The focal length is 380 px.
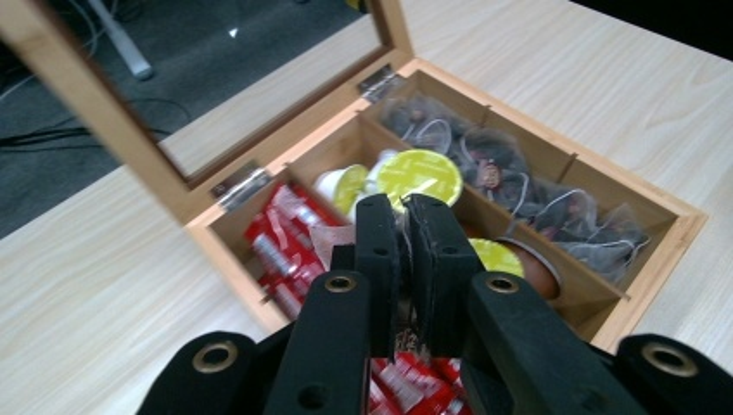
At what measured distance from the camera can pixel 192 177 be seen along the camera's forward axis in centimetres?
24.5

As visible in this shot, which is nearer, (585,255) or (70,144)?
(585,255)

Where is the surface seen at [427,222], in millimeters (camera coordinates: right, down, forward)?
(15, 4, 95)

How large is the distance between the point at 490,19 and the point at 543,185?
0.288 meters

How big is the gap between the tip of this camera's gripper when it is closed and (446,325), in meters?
0.037

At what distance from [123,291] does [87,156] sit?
1295 millimetres

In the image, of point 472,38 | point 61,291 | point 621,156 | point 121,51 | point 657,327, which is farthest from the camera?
point 121,51

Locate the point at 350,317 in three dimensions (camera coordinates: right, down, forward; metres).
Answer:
(-0.003, 0.018, 0.063)

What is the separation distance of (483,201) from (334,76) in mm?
149

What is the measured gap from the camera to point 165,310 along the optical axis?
296 millimetres

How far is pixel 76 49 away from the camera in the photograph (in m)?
0.191

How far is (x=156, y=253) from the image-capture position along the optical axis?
1.066 feet

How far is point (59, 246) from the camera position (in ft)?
1.105

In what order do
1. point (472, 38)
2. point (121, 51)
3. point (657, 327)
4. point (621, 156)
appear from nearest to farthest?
point (657, 327) < point (621, 156) < point (472, 38) < point (121, 51)

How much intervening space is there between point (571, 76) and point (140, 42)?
1.831 m

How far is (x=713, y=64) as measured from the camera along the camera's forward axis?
0.393m

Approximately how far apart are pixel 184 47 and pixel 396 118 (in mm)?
1631

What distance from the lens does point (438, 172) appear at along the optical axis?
0.241 m

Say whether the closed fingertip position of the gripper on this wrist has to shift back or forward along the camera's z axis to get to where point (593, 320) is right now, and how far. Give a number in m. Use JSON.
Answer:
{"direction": "forward", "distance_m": 0.106}

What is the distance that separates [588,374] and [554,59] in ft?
1.468

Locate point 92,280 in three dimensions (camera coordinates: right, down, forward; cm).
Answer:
(-23.2, 6.2, 31.5)

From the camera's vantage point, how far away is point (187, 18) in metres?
1.707

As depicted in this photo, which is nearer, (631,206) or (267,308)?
(267,308)

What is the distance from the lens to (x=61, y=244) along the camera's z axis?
337 millimetres

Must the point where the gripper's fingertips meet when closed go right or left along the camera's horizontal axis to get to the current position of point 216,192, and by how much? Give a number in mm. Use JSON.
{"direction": "left", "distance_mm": 112}

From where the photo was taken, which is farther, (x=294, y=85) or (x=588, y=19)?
(x=588, y=19)

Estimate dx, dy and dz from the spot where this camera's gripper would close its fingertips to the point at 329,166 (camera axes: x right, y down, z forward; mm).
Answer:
(-39, -40, 187)
